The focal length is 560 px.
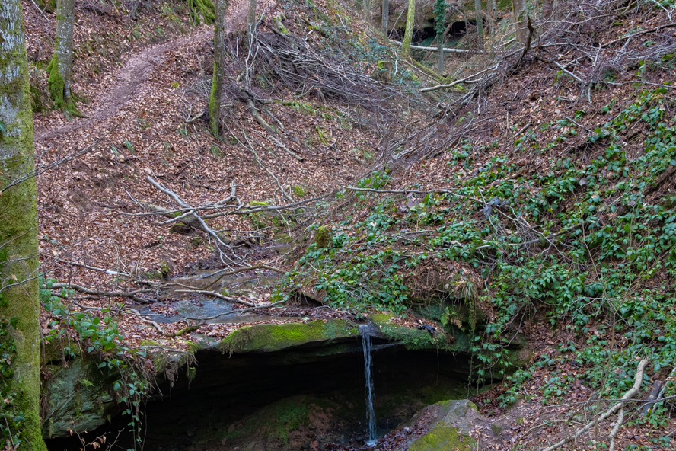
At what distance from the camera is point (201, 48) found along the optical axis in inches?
741

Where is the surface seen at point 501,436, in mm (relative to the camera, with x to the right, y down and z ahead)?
(2369, 3068, 7957)

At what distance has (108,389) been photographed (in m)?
7.00

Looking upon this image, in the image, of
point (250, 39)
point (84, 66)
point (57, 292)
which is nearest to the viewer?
point (57, 292)

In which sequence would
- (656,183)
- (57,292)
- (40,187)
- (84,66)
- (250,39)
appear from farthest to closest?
(250,39), (84,66), (40,187), (656,183), (57,292)

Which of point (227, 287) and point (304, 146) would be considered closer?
point (227, 287)

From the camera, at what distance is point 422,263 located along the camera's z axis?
9.90m

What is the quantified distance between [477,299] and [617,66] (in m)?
5.74

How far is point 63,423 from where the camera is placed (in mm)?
6654

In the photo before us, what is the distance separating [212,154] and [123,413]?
32.9 ft

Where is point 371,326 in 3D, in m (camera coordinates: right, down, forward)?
(0.55, 1.65, 9.06)

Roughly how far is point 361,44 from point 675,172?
16.9 m

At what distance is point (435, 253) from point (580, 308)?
2.56 m

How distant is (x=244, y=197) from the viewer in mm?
14609

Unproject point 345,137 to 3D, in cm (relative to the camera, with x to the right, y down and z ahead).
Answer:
(25, -299, 1949)

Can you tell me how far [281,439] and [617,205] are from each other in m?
6.96

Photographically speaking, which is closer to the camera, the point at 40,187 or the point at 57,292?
the point at 57,292

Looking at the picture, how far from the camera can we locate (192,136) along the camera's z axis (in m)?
15.8

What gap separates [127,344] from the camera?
23.4ft

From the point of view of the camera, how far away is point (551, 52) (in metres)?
12.9

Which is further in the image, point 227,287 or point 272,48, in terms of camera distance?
point 272,48

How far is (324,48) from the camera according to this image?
22342 millimetres

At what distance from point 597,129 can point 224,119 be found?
10617 millimetres
